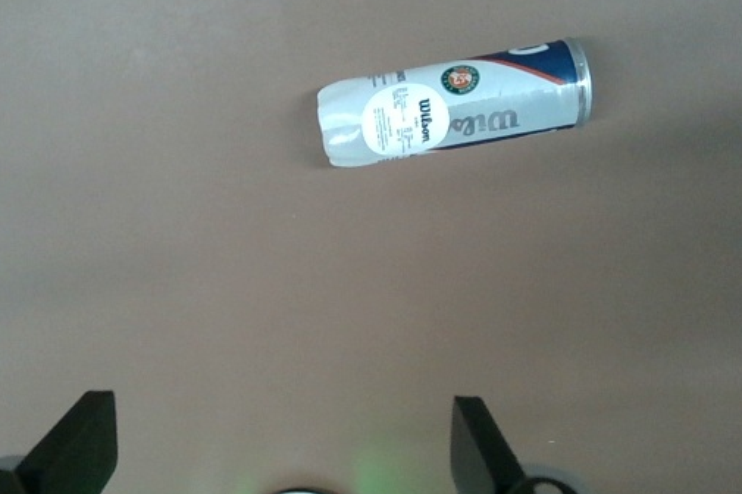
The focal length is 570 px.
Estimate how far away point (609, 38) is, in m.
0.494
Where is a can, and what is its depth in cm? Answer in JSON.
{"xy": [513, 93], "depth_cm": 44.6}
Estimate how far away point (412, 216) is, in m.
0.561
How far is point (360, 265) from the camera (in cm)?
58.2
